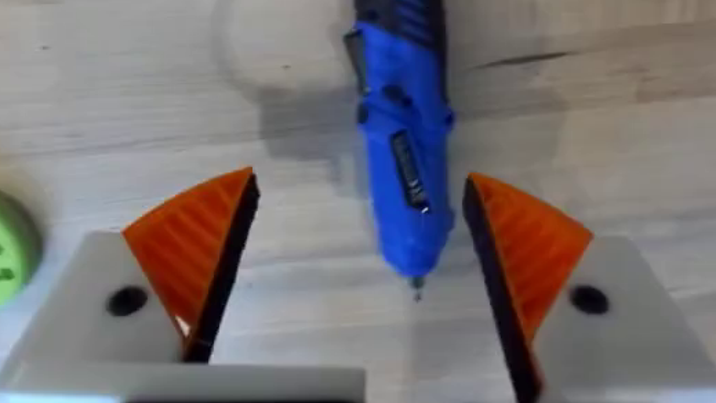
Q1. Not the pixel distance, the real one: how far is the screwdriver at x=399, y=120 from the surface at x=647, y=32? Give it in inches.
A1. 6.3 inches

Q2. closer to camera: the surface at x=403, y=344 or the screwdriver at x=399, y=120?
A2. the screwdriver at x=399, y=120

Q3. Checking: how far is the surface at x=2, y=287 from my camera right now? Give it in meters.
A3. 0.325 meters

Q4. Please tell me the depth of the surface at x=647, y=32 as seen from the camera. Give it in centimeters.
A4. 29.6 centimeters

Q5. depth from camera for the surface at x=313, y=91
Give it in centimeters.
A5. 30.3 centimeters

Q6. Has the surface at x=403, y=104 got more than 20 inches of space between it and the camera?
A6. no

